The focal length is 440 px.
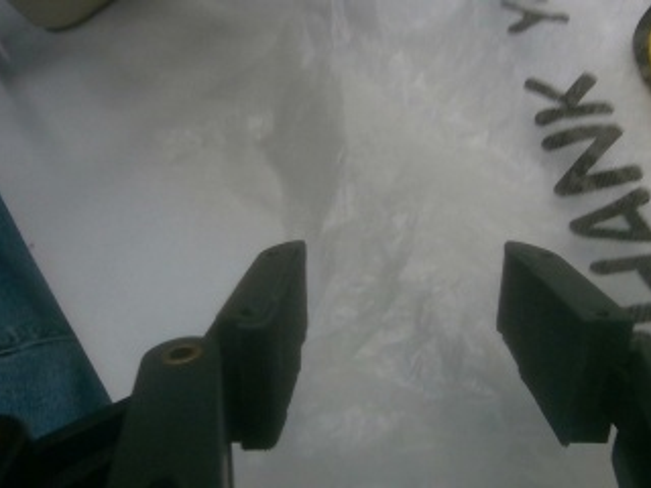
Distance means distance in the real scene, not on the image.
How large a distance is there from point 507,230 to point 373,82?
105mm

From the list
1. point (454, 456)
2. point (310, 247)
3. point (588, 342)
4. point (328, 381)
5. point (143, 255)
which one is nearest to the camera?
point (588, 342)

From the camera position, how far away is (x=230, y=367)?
7.3cm

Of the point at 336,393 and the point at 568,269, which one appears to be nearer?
the point at 568,269

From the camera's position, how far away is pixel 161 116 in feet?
0.814

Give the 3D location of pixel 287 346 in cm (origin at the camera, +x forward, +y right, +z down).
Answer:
(8.4, -0.7, 1.9)

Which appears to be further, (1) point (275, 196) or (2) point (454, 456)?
(1) point (275, 196)

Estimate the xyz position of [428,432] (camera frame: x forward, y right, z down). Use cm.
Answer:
(13.9, 3.3, 6.0)

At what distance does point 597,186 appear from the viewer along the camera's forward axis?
16.2 cm

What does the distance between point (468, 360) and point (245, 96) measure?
6.93 inches

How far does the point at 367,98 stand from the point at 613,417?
0.180m

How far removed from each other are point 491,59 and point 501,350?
0.466ft

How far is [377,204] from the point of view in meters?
0.184

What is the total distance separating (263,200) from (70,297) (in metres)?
0.096

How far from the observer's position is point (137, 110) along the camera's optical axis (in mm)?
256

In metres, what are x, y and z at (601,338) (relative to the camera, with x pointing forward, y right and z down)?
(0.066, 0.044, 0.015)

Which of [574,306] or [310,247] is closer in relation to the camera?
[574,306]

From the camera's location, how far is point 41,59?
30.4 centimetres

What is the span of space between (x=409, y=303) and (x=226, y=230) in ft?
0.291

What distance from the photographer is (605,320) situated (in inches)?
2.60

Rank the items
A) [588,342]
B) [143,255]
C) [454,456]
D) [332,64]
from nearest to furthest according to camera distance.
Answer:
1. [588,342]
2. [454,456]
3. [143,255]
4. [332,64]

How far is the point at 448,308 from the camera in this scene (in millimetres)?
155

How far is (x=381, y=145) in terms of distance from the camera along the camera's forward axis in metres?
0.199
